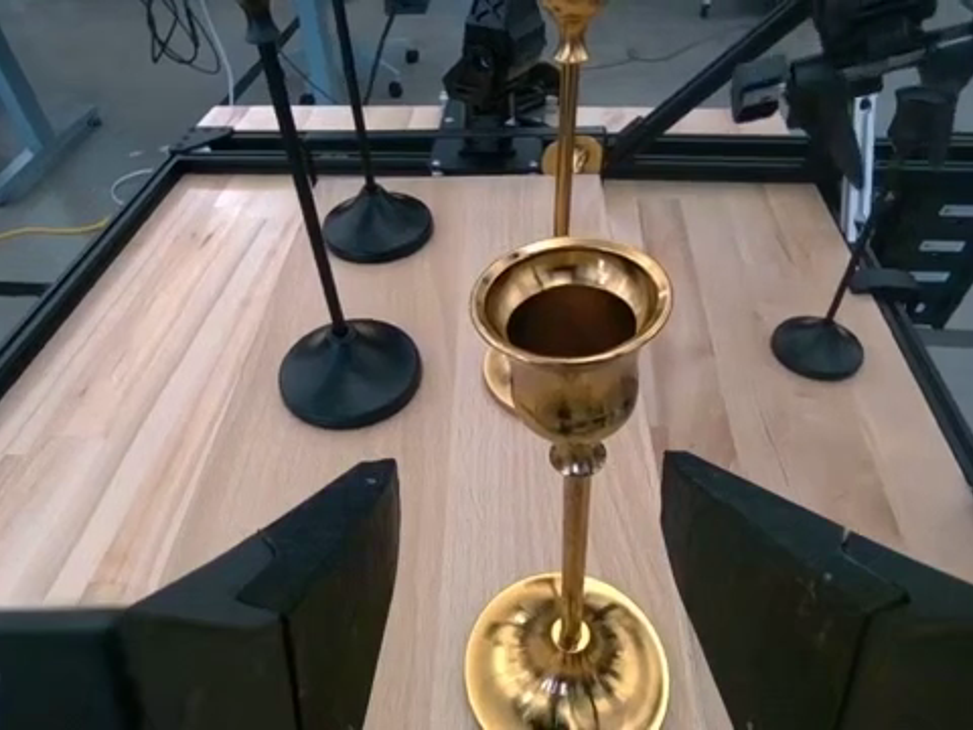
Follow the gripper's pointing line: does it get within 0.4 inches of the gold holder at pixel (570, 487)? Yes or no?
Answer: No
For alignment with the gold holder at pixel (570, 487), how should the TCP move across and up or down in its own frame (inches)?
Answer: Right 0.4 inches / down 0.8 inches
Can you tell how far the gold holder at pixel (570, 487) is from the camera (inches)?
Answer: 5.9 inches
